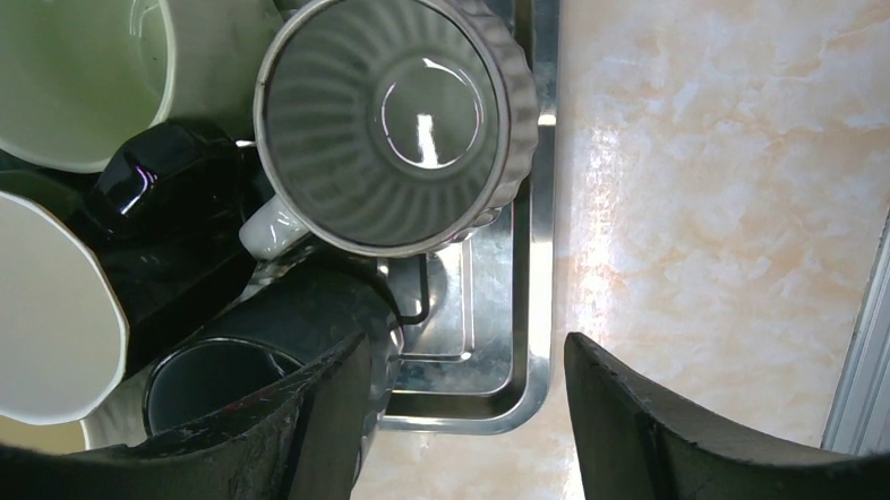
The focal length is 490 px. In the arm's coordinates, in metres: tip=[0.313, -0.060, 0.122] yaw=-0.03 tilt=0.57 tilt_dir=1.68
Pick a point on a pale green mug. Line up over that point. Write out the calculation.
Pale green mug: at (68, 79)
Spot straight below the gripper: (490, 252)
Gap right in the image: about -0.165 m
Gap up in the image: about 0.080 m
Image right, in the arm's axes = (cos(yaw), sin(yaw)) = (cos(-0.03), sin(-0.03)) = (1.000, -0.030)
Image up, in the arm's axes = (-sin(yaw), cos(yaw)) = (0.030, 1.000)
Move = gap right * image right + gap up * image up = -0.165 * (1.000, -0.030) + 0.080 * (0.030, 1.000) = (-0.163, 0.085) m
New position = tip + move = (0.313, -0.060) + (-0.163, 0.085) = (0.150, 0.025) m
Length of the move = sqrt((-0.163)^2 + 0.085^2) = 0.184 m
Lined up already (within 0.02 m)? 0.184 >= 0.02, so no
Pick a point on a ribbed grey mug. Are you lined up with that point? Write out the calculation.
Ribbed grey mug: at (391, 119)
Spot straight below the gripper: (490, 252)
Gap right in the image: about -0.046 m
Gap up in the image: about 0.065 m
Image right, in the arm's axes = (cos(yaw), sin(yaw)) = (cos(-0.03), sin(-0.03)) = (1.000, -0.030)
Image up, in the arm's axes = (-sin(yaw), cos(yaw)) = (0.030, 1.000)
Move = gap right * image right + gap up * image up = -0.046 * (1.000, -0.030) + 0.065 * (0.030, 1.000) = (-0.044, 0.066) m
New position = tip + move = (0.313, -0.060) + (-0.044, 0.066) = (0.269, 0.006) m
Length of the move = sqrt((-0.044)^2 + 0.066^2) = 0.079 m
Lined up (within 0.02 m)? 0.079 >= 0.02, so no
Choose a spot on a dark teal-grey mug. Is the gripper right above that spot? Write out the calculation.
Dark teal-grey mug: at (215, 379)
Spot straight below the gripper: (490, 252)
Gap right in the image: about -0.102 m
Gap up in the image: about -0.033 m
Image right, in the arm's axes = (cos(yaw), sin(yaw)) = (cos(-0.03), sin(-0.03)) = (1.000, -0.030)
Image up, in the arm's axes = (-sin(yaw), cos(yaw)) = (0.030, 1.000)
Move = gap right * image right + gap up * image up = -0.102 * (1.000, -0.030) + (-0.033) * (0.030, 1.000) = (-0.103, -0.030) m
New position = tip + move = (0.313, -0.060) + (-0.103, -0.030) = (0.210, -0.090) m
Length of the move = sqrt((-0.103)^2 + (-0.030)^2) = 0.107 m
Lined up (within 0.02 m)? 0.107 >= 0.02, so no
